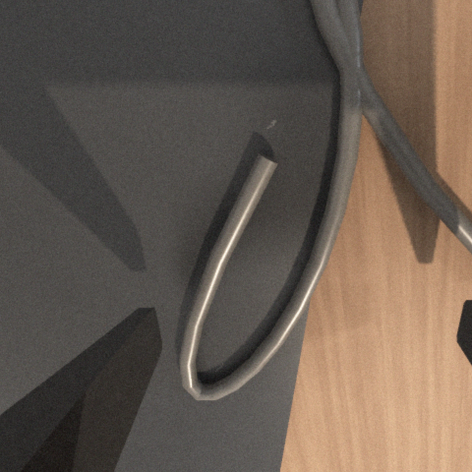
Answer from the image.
What's the distance between the gripper's fingertips and the point at (391,128)?

About 5.6 cm.

In gripper-forward terms, how far away is the point at (70,277) from the tips?

About 1.6 cm.

The point at (70,277), relative to the gripper: left side or right side?

Left.

